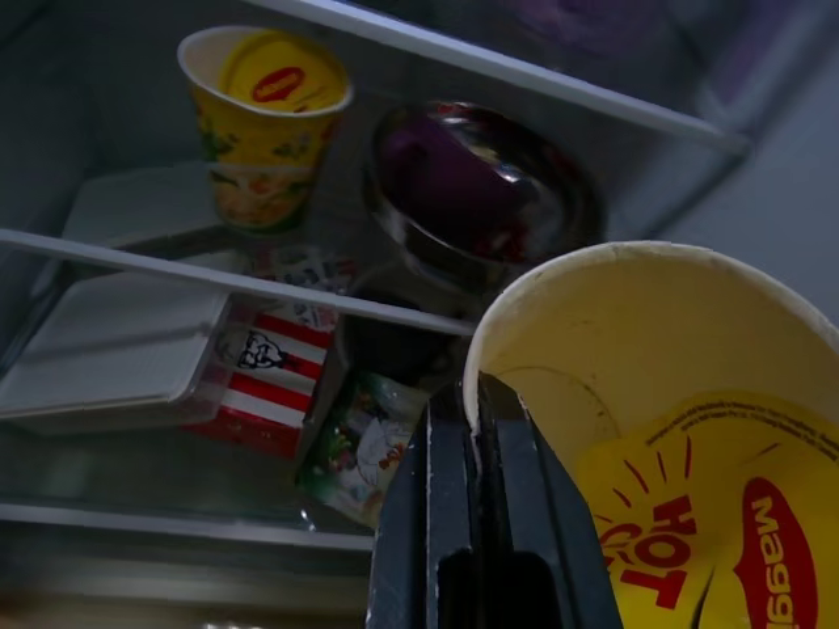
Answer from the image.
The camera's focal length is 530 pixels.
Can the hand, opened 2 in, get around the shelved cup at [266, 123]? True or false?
False

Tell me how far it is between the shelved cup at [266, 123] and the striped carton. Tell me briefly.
distance from the shelved cup at [266, 123] to the striped carton is roughly 10.4 in

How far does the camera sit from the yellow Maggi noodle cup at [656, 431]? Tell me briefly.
The yellow Maggi noodle cup at [656, 431] is at a depth of 5.7 in.

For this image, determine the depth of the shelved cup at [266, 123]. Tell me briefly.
Looking through the camera, the shelved cup at [266, 123] is about 12.3 in away.

